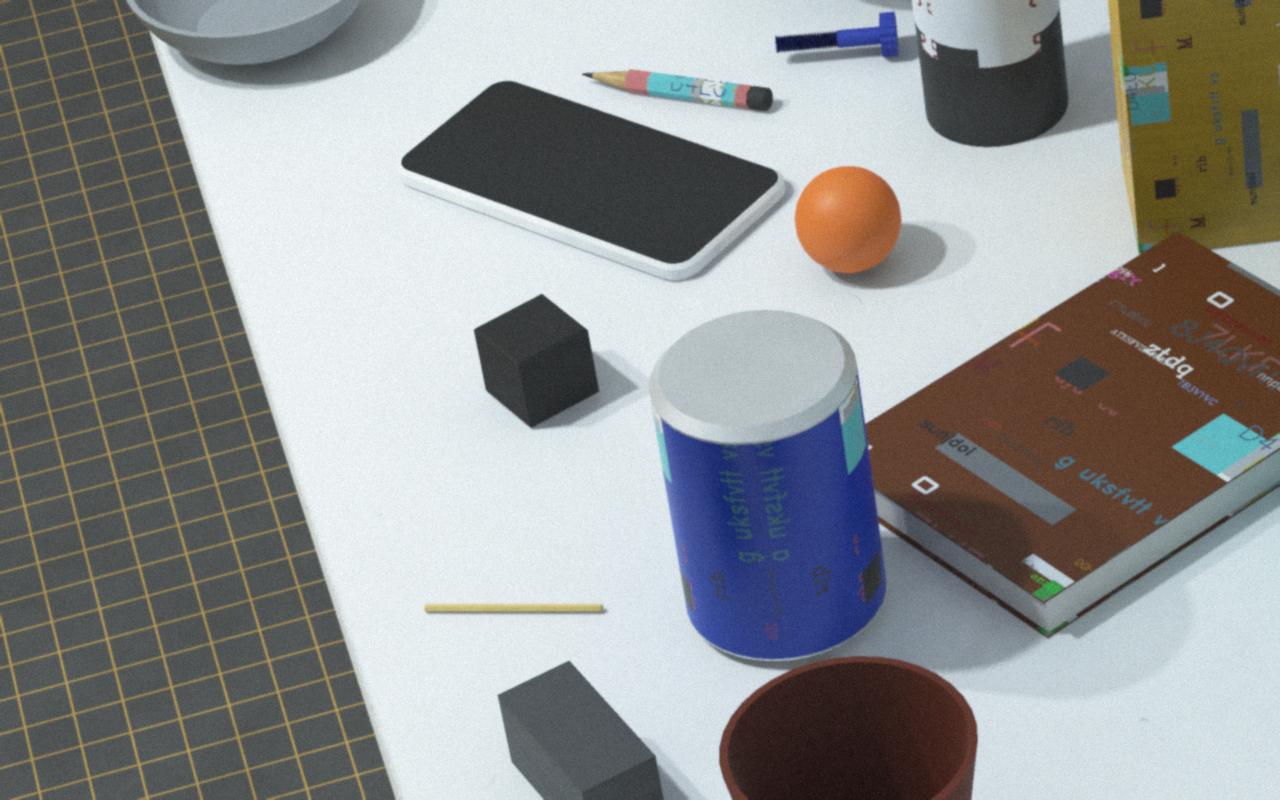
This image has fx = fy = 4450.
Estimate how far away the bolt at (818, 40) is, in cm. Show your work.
Actual span ≈ 5.3 cm
Edge pixels: (775, 44), (897, 33)
Span in the image = √((897 - 775)² + (44 - 33)²) = 122 px
Distance = focal length × actual span / span in the image = 4450 × 5.3 / 122 = 193.3 cm
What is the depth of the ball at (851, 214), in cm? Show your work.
Actual span ≈ 4.2 cm
Edge pixels: (810, 256), (885, 181)
Span in the image = √((885 - 810)² + (256 - 181)²) = 106 px
Distance = focal length × actual span / span in the image = 4450 × 4.2 / 106 = 176.3 cm
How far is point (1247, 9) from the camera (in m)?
1.69
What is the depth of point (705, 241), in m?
1.80
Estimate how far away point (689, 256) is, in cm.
179.3
